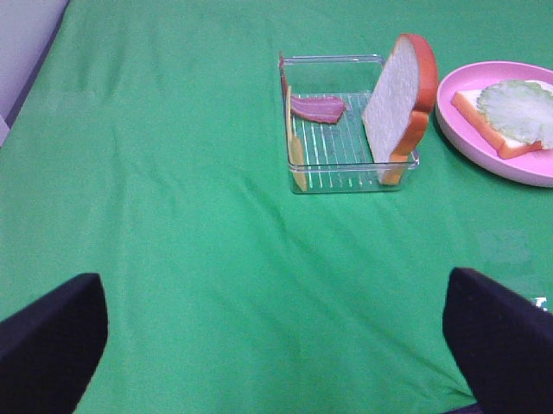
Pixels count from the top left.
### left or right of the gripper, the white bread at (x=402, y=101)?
right

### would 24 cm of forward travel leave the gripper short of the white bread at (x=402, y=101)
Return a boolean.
True

